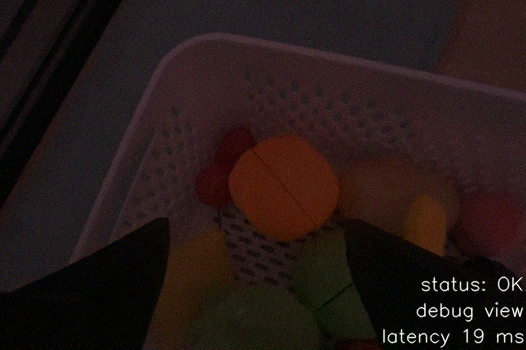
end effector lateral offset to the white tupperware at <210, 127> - 2.2 cm to the left
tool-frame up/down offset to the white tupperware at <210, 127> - 2.2 cm up
